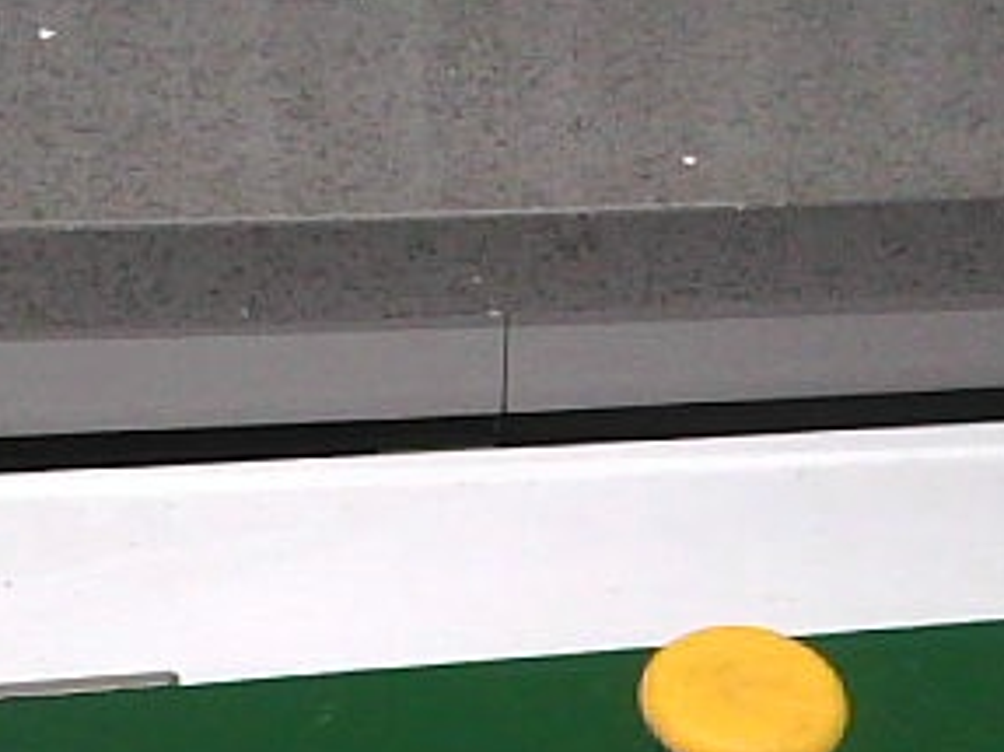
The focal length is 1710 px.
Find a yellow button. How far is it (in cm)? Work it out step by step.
Location: (739, 697)
Endpoints: (641, 703), (848, 703)
Apparent size = 848 - 641 = 207 px
True size ≈ 3.7 cm
Distance from the camera = focal length · true size / apparent size = 1710 · 3.7 / 207 = 30.6 cm
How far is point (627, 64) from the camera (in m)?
0.631
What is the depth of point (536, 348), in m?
0.598
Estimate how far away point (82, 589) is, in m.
0.554
